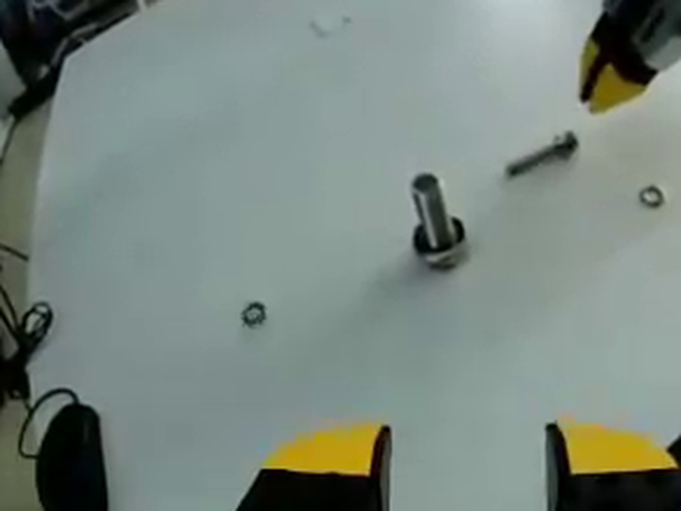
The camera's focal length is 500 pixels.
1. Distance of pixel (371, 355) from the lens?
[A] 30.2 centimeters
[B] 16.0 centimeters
[A]
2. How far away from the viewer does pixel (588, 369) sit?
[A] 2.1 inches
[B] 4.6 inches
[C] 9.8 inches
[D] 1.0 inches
[C]
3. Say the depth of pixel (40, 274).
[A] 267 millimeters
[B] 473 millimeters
[B]
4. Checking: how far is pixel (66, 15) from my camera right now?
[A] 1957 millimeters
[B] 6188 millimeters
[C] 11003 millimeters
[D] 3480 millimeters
[D]
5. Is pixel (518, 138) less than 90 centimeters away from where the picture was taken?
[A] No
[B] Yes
[B]
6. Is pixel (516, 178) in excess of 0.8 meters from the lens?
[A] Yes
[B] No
[B]
